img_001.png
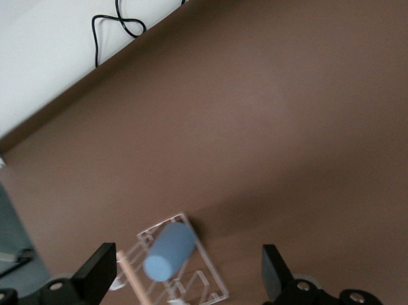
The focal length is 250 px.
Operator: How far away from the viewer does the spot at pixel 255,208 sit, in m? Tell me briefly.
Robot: It's 0.534 metres away.
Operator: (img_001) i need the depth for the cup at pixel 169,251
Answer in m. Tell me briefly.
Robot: The camera is 0.462 metres from the cup at pixel 169,251.
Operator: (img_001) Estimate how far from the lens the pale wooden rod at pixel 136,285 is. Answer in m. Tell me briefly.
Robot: 0.433 metres.
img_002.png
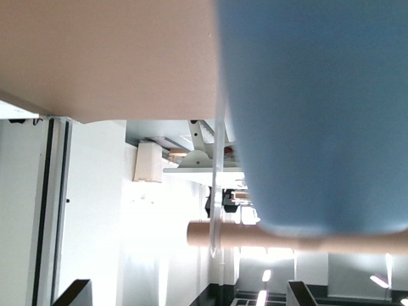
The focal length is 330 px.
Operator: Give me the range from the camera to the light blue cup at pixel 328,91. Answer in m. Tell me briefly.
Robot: That's 0.144 metres.
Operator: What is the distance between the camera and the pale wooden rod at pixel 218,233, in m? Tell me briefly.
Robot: Roughly 0.159 metres.
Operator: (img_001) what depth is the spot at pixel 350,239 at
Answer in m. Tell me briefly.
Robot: I'd estimate 0.495 metres.
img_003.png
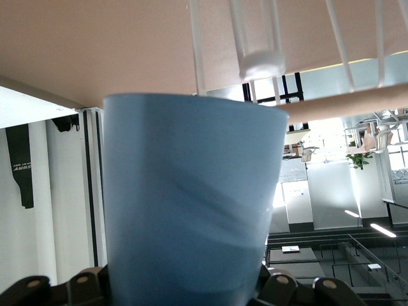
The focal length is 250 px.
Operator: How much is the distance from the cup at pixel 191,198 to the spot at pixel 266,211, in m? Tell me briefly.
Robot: roughly 0.037 metres
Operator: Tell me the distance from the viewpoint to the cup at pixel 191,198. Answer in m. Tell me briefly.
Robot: 0.100 metres.
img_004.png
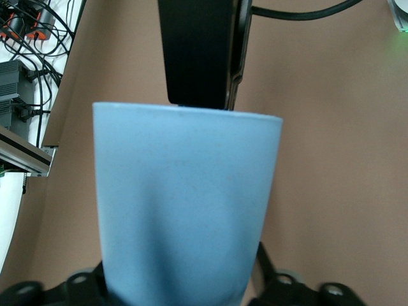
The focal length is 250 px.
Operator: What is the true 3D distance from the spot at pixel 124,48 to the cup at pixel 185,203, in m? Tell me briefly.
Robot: My estimate is 0.699 metres.
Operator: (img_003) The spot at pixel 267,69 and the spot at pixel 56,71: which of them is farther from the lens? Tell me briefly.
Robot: The spot at pixel 56,71 is the more distant one.
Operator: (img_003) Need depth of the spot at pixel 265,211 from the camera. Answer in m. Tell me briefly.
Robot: 0.113 metres from the camera.
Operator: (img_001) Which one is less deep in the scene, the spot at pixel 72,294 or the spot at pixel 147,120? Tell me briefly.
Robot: That's the spot at pixel 72,294.
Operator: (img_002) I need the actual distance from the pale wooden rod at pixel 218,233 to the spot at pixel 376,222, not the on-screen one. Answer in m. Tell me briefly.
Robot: I'd say 0.071 metres.
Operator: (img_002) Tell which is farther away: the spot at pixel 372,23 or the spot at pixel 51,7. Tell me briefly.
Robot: The spot at pixel 51,7, by depth.
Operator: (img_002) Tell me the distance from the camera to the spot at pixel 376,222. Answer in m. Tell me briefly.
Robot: Its depth is about 0.138 metres.
